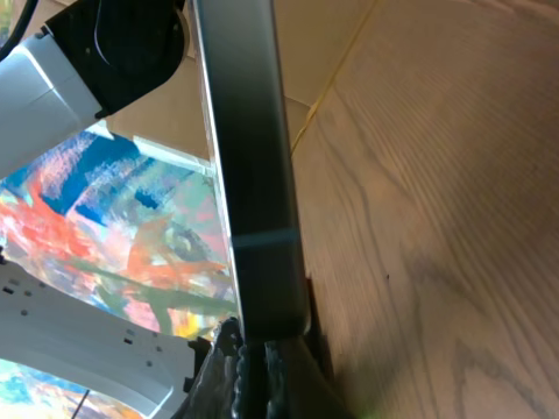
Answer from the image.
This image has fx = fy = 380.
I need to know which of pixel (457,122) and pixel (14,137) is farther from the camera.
pixel (457,122)
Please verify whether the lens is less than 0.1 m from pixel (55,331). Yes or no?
no
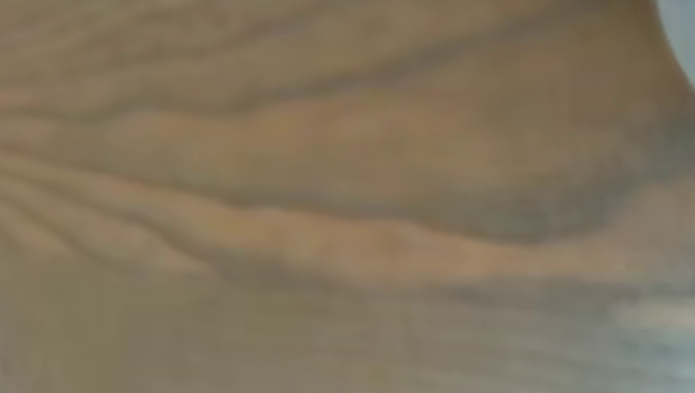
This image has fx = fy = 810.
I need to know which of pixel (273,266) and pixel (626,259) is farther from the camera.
pixel (273,266)
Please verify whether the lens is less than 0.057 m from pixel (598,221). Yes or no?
no
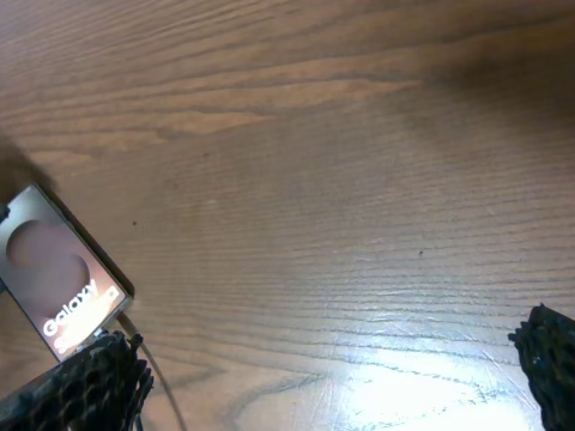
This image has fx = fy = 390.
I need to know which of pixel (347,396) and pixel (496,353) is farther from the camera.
pixel (347,396)
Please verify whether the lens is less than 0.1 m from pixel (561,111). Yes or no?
no
